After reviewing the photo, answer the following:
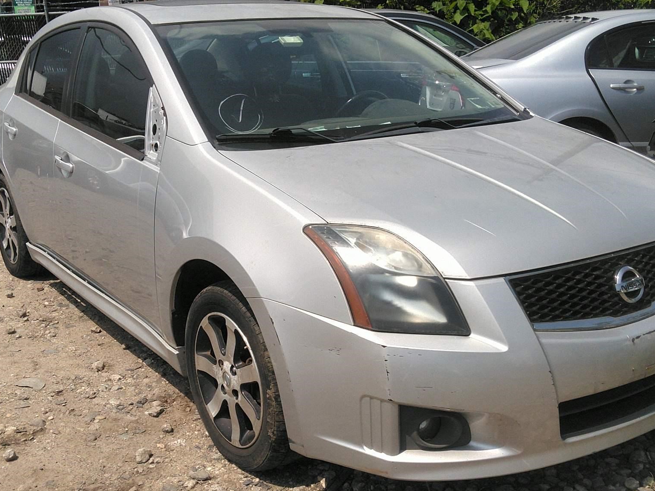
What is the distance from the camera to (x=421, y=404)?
2633 millimetres

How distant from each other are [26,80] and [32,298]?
135cm

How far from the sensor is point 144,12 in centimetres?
412

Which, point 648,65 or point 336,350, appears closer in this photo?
point 336,350

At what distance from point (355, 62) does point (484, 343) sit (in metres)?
1.94

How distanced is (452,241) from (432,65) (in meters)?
1.87

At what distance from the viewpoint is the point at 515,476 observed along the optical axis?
3.22m

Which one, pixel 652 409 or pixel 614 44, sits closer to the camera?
pixel 652 409

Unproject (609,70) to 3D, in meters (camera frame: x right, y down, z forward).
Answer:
(2.27, -1.41, 7.03)

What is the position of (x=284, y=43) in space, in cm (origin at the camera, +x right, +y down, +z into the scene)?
(-20, -93, 398)

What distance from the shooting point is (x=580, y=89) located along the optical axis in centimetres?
691

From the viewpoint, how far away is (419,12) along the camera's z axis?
39.6 ft

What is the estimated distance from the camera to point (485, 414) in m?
2.66

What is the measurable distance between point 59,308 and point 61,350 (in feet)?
2.27

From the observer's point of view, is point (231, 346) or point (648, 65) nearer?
point (231, 346)

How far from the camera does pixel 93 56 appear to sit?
4293 millimetres

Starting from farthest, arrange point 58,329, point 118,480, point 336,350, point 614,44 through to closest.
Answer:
point 614,44 > point 58,329 > point 118,480 > point 336,350

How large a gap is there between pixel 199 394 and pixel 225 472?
33 centimetres

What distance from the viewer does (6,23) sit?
40.0ft

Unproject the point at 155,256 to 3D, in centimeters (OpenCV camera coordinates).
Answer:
(-71, 4, 352)

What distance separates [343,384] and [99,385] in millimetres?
1872

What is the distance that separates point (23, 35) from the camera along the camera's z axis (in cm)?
1221

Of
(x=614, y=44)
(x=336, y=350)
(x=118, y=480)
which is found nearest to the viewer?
(x=336, y=350)
